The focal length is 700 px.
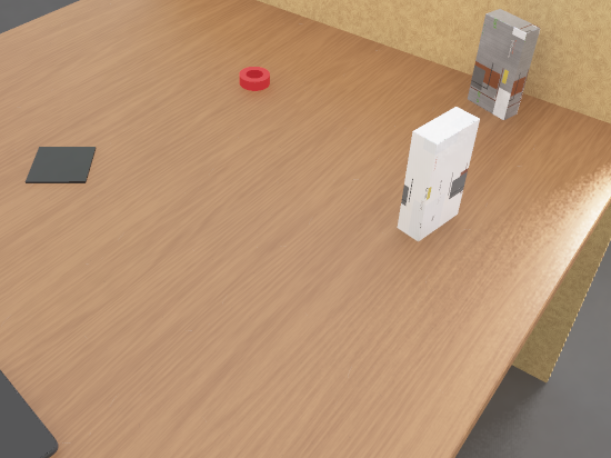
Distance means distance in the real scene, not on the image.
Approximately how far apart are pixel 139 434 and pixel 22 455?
0.12m

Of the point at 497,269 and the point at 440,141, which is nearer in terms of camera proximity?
the point at 440,141

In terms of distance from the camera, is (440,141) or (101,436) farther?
(440,141)

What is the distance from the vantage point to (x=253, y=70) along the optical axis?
1307 mm

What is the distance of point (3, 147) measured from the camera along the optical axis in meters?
1.13

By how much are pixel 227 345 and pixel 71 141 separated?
0.51 metres

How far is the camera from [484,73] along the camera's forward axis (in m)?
1.23

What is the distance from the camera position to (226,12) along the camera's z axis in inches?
59.94

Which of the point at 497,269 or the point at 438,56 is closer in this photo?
the point at 497,269

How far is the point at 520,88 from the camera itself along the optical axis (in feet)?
3.98

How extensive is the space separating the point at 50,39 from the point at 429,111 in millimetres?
772

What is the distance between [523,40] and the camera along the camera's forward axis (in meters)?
1.14

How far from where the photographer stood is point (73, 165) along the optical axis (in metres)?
1.10

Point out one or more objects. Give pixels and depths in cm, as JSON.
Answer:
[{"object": "box", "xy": [437, 172], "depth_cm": 92.4}]

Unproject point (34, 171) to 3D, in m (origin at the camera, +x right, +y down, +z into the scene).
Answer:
(-0.419, -0.089, 1.082)

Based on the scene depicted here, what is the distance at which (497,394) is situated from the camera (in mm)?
1660

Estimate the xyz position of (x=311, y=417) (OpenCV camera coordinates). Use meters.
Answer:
(0.007, 0.210, 0.778)

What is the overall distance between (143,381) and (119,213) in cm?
30.4
